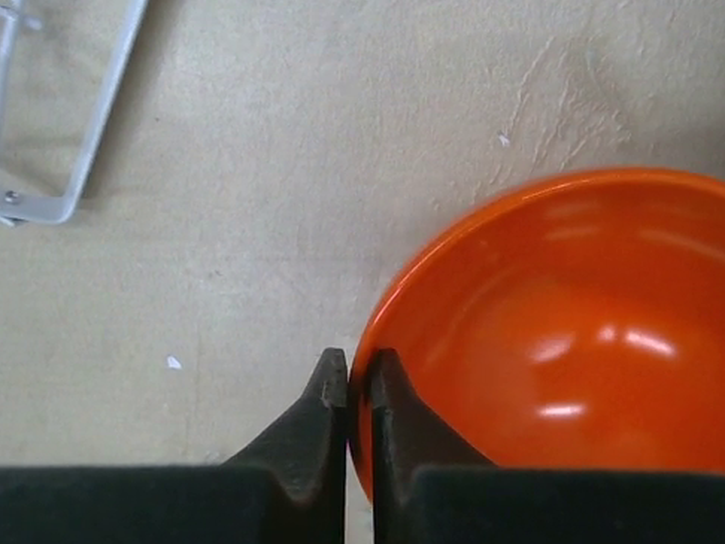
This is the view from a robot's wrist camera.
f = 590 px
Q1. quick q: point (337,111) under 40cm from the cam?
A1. Yes.

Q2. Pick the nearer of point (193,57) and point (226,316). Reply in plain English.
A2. From the camera's viewpoint, the closer of point (193,57) and point (226,316) is point (193,57).

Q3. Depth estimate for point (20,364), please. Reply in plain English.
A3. Along the camera's viewing axis, point (20,364) is 23.9cm out.

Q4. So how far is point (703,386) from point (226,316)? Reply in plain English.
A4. The distance of point (703,386) from point (226,316) is about 15.5cm.

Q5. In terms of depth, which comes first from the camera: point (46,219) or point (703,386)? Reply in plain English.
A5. From the camera's viewpoint, the closer of point (46,219) and point (703,386) is point (703,386).

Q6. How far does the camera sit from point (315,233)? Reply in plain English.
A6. From where the picture was taken, point (315,233) is about 19.2cm away.

